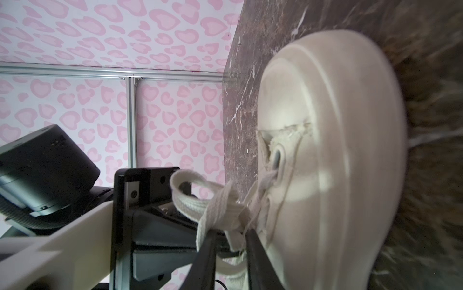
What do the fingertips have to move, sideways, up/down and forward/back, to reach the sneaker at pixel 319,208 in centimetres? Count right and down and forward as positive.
[+4.3, -2.8, -0.6]

